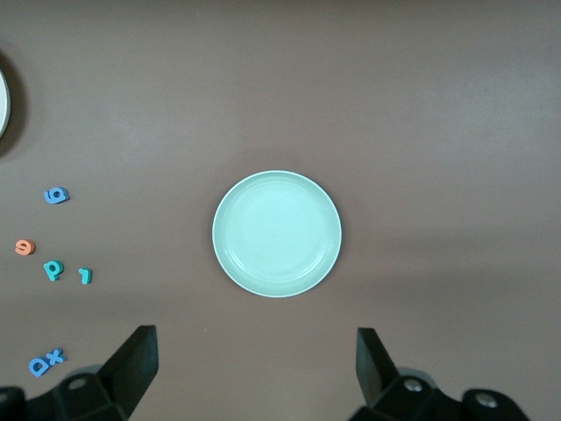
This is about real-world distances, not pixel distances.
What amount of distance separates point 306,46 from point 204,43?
155 millimetres

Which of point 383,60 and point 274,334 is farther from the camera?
point 274,334

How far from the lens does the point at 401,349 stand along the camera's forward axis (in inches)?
22.29

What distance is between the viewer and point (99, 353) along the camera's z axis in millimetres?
582

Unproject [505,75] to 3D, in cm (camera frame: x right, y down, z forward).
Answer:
(33.7, -20.6, 50.9)

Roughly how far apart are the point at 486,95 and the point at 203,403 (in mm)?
686

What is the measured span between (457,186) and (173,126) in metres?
0.456

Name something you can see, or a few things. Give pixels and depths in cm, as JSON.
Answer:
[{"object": "green plate", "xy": [277, 234], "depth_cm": 54.2}, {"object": "desk", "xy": [420, 104], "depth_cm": 51.7}]

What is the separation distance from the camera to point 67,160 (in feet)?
1.776

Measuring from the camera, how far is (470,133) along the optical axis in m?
0.520

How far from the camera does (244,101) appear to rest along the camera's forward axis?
523 mm

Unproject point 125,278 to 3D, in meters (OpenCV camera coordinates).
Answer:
(-0.262, 0.111, 0.564)

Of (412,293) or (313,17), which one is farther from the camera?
(412,293)

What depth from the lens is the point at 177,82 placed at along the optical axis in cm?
52.2

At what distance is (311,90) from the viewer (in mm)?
519

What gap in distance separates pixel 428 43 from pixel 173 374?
67.8cm

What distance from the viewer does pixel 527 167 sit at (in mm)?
524
